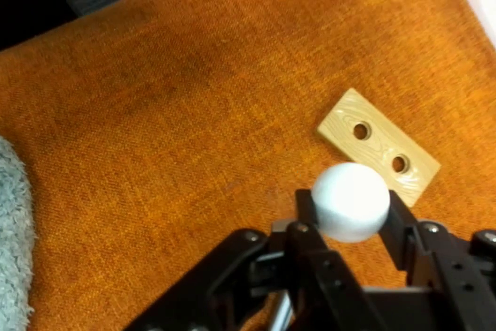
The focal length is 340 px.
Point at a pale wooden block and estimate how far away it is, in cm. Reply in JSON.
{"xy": [381, 147], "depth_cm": 24.4}
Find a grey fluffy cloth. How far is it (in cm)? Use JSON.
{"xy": [5, 239], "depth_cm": 19.1}
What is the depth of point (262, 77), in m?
0.252
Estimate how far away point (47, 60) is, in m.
0.232
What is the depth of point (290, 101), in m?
0.252
